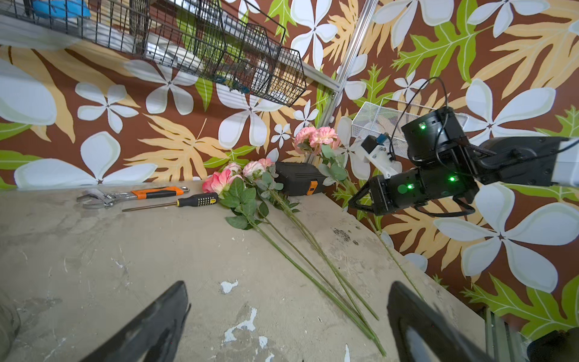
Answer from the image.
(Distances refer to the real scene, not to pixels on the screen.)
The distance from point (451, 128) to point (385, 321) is 35.8 centimetres.
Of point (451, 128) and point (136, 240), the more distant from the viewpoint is point (136, 240).
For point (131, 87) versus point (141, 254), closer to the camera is point (141, 254).
